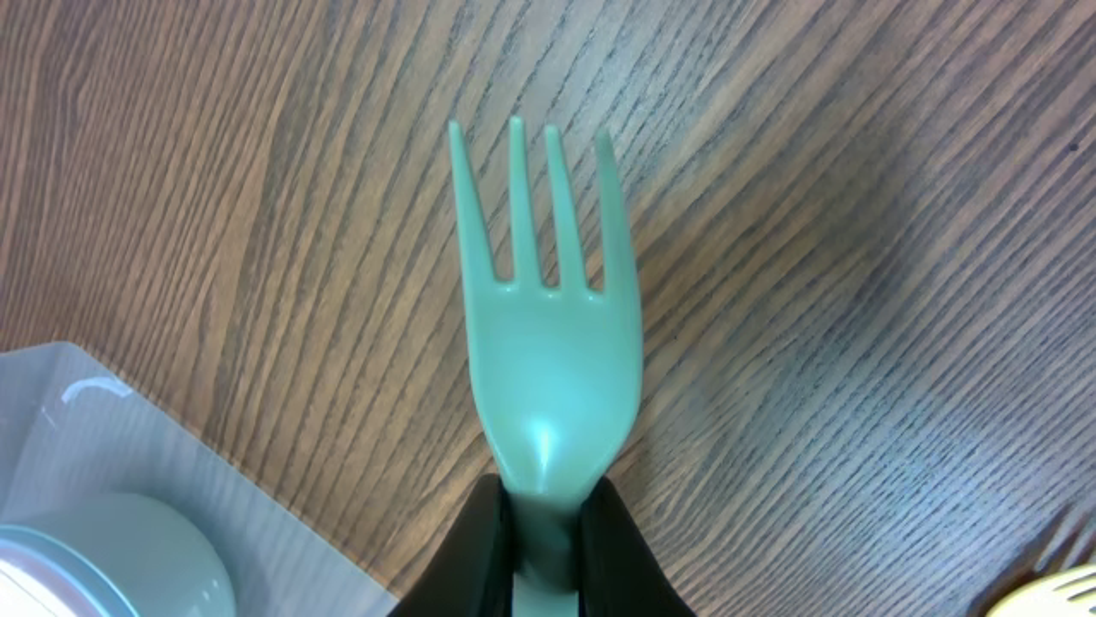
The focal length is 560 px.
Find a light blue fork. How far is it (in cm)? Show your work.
Location: (553, 335)
Edges: (469, 366), (642, 350)
Size in pixels = √((642 - 469)² + (366 - 350)²) = 174 px
Physical size ≈ 2.7 cm
Depth = focal length × physical size / size in pixels = 560 × 2.7 / 174 = 8.7 cm
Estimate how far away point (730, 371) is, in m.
0.18
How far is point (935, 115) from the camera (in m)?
0.15
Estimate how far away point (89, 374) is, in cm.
25.2
